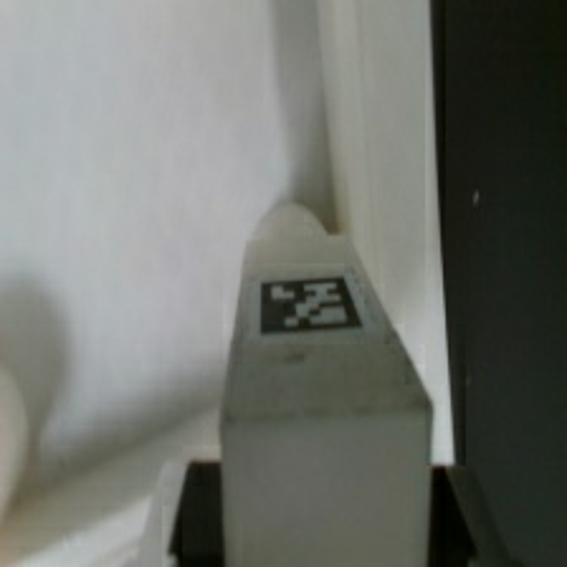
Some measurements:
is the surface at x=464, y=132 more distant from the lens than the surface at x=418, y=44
yes
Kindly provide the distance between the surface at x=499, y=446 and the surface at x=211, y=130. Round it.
0.14 meters
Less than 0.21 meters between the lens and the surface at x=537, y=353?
yes
